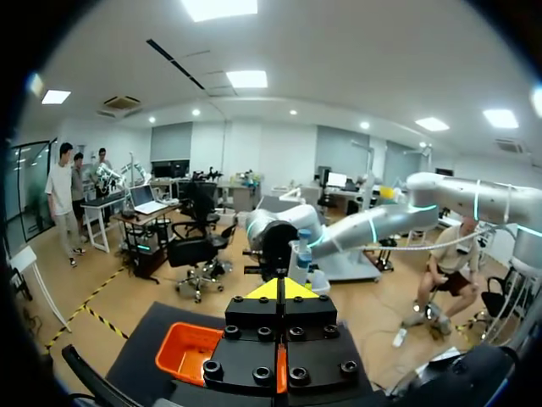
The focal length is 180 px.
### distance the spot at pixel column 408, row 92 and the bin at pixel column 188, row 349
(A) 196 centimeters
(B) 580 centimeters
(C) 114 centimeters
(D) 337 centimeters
(D)

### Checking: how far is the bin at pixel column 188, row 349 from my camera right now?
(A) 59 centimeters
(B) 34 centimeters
(B)

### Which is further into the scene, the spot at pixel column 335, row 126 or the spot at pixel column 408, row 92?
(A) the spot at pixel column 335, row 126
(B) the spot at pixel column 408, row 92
(A)

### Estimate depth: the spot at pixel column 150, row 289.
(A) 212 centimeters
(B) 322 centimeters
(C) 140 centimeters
(C)

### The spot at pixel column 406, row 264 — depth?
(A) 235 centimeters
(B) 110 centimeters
(A)

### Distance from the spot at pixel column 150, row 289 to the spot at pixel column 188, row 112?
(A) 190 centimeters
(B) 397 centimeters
(B)

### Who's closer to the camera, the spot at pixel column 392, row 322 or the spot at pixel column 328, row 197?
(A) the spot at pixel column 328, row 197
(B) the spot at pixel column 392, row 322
(B)

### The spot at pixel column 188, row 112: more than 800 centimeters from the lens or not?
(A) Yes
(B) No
(B)

